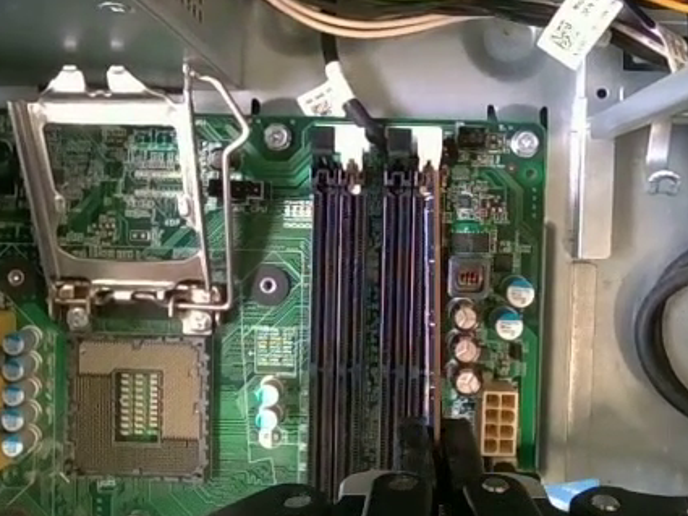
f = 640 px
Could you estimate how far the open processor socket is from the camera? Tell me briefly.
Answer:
About 187 millimetres.
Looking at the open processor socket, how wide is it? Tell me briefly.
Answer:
Just about 39 millimetres.
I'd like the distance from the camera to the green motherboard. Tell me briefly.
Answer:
Somewhere near 185 millimetres.
